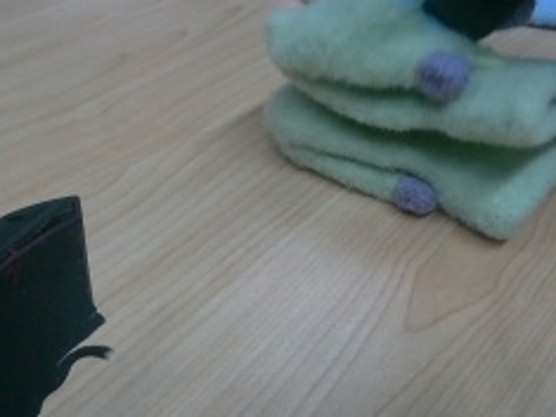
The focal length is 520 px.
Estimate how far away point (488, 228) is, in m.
0.17
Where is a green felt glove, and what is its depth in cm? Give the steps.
Position in the image: (422, 171)
Opposite edges: (277, 141), (546, 192)
Span in the image = √((546 - 277)² + (192 - 141)²) = 274 px
Actual span ≈ 10.0 cm
Distance = focal length × actual span / span in the image = 520 × 10.0 / 274 = 19.0 cm
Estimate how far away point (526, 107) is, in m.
0.15
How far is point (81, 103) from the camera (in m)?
0.26
